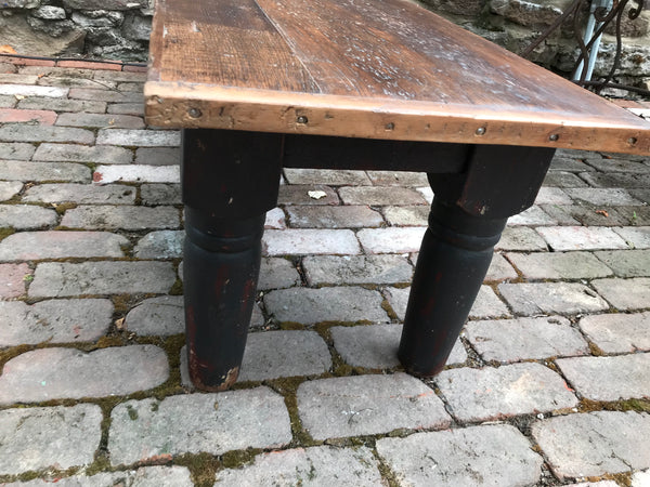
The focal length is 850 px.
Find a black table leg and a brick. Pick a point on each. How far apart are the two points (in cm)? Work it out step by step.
Black table leg: at (223, 244), depth ~ 96.7 cm
Brick: at (197, 424), depth ~ 105.7 cm
Gap in the image plane ~ 22.8 cm
Depth gap = 105.7 - 96.7 = 9.0 cm
Total distance = sqrt(gap in the image plane**2 + depth gap**2) = sqrt(22.8**2 + 9.0**2) = 24.5 cm
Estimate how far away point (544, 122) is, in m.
0.87
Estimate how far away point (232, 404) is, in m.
1.09
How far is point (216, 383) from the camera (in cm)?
109.8
